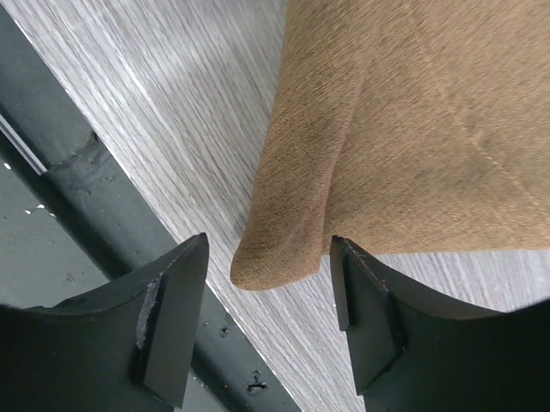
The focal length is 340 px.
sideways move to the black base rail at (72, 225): Left: 4.0 inches.
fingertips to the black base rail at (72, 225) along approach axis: 0.8 inches.
